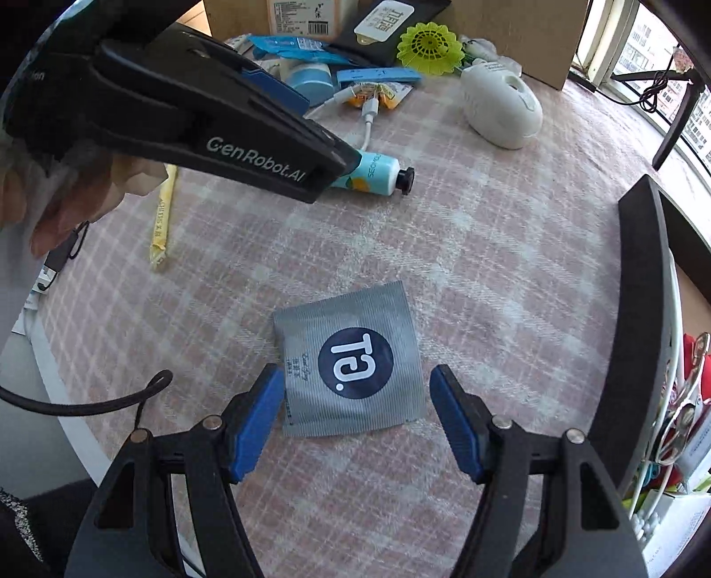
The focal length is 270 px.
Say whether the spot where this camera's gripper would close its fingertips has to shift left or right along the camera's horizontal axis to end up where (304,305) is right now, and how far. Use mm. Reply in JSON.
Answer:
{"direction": "left", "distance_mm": 30}

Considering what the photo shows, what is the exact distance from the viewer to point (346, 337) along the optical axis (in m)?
0.139

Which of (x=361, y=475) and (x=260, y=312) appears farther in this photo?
(x=260, y=312)

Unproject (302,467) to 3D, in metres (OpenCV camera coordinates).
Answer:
(-0.030, 0.093, 0.128)

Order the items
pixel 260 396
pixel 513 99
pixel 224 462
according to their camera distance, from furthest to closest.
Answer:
pixel 513 99 → pixel 260 396 → pixel 224 462

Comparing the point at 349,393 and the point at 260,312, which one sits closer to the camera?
the point at 349,393

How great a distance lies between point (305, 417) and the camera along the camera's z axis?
13.0 centimetres

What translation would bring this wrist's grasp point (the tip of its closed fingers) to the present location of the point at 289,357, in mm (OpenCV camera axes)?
(-37, -5, 11)

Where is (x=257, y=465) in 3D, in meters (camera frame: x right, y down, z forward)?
(-0.058, 0.098, 0.131)

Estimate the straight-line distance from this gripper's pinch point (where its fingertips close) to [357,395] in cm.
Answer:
1.2

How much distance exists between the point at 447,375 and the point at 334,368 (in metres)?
0.057

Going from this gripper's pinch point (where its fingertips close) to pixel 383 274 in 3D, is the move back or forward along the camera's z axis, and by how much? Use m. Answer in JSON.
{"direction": "forward", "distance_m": 0.020}

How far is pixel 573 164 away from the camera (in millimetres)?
152

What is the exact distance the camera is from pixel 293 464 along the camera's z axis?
0.424 ft

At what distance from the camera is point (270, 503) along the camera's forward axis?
124mm

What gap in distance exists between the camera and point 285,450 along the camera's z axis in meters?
0.132

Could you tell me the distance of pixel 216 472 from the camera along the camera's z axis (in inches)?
2.12

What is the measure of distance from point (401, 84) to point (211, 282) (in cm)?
21.9

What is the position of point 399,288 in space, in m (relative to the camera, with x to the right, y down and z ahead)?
(0.023, -0.005, 0.145)

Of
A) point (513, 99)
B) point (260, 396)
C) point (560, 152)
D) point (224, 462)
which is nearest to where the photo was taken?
point (224, 462)

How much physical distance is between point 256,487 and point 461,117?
0.983ft

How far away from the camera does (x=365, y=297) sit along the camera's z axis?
14.5cm

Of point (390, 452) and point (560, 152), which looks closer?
point (390, 452)

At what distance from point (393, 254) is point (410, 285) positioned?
0.020m

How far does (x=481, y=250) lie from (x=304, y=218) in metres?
0.109

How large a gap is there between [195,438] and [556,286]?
19.1 centimetres

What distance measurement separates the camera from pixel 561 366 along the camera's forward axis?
4.84 inches
